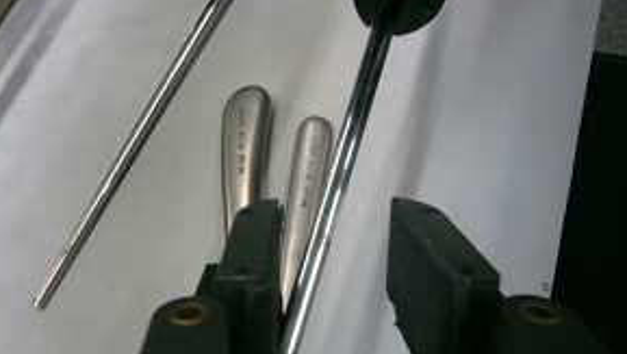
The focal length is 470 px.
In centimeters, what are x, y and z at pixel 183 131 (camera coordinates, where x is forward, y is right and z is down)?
(18.3, -5.1, -1.8)

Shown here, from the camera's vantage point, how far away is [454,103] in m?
0.187

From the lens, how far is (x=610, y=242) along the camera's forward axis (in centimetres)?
23.9

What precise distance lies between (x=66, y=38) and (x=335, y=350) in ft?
0.559

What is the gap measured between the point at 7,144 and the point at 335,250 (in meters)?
0.135

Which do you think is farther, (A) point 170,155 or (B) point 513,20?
(B) point 513,20

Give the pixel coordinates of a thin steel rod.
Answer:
(330, 194)

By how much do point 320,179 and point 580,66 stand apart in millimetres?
116

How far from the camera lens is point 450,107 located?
186 mm

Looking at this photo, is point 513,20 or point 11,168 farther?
point 513,20

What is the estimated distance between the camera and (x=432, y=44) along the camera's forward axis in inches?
7.82

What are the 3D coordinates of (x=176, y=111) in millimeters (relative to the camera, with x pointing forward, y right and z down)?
(186, -54, -26)

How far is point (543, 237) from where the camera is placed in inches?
6.54

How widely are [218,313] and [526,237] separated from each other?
132 mm

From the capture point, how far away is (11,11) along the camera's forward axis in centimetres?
20.4

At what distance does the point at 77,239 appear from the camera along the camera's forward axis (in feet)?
0.542

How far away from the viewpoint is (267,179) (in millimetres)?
175

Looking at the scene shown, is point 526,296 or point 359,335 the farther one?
point 359,335
